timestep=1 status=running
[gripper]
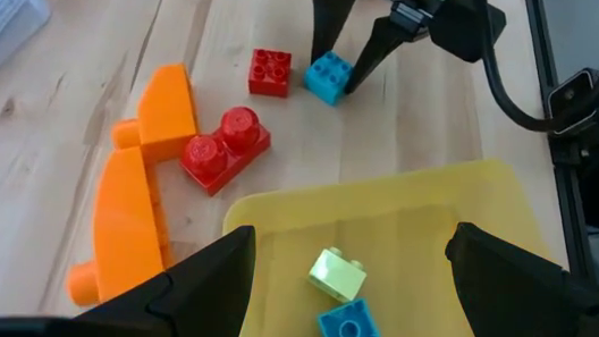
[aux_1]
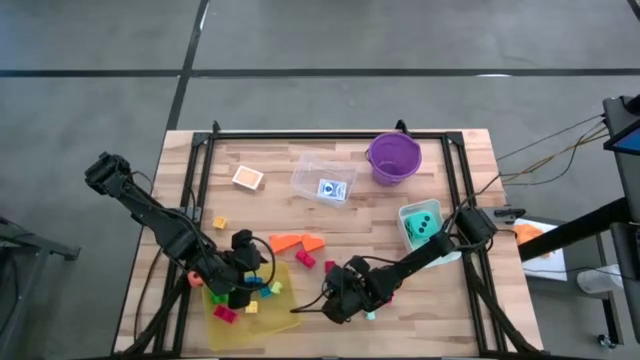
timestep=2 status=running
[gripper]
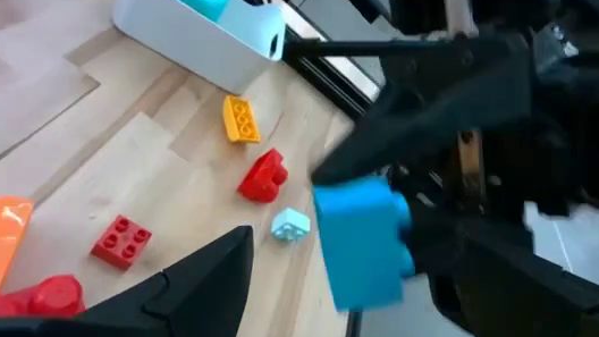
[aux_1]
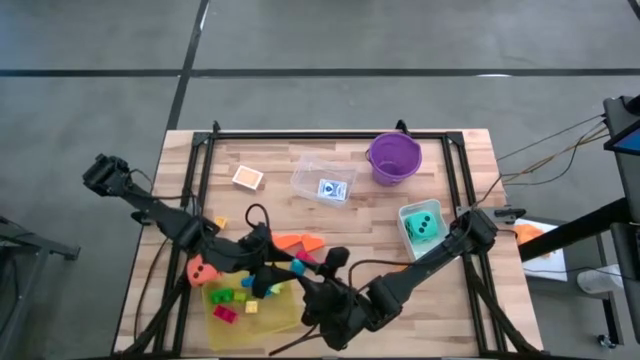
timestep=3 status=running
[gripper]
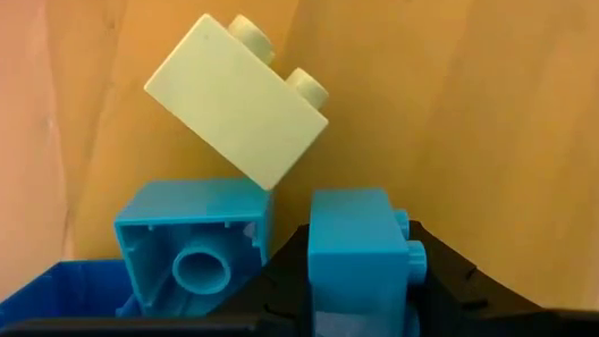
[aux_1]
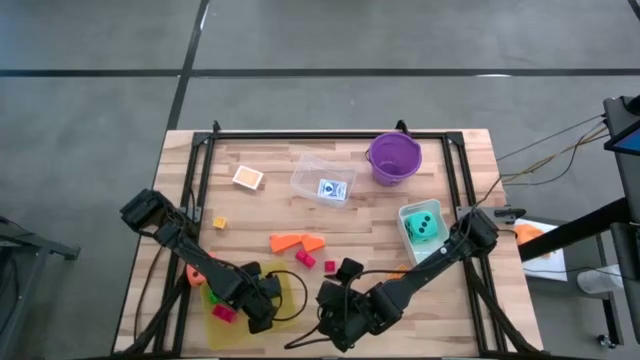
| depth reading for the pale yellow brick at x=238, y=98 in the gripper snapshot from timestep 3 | 7.0 centimetres. |
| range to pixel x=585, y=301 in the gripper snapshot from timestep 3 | 11.4 centimetres. |
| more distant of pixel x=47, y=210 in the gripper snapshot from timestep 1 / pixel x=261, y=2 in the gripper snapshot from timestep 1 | Pixel x=261, y=2 in the gripper snapshot from timestep 1. |
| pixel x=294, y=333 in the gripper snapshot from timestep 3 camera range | 6.0 centimetres. |
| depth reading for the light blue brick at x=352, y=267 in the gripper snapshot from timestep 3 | 6.8 centimetres. |
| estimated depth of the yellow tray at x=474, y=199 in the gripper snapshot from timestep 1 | 28.4 centimetres. |
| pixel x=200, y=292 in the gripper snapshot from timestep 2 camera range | 7.1 centimetres. |
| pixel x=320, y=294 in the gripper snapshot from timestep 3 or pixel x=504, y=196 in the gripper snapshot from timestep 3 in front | Pixel x=320, y=294 in the gripper snapshot from timestep 3. |
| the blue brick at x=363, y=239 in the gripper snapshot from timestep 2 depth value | 9.7 centimetres. |
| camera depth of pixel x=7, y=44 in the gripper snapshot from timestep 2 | 34.7 centimetres. |
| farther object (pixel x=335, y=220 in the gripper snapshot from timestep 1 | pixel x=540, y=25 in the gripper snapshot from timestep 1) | Pixel x=540, y=25 in the gripper snapshot from timestep 1. |
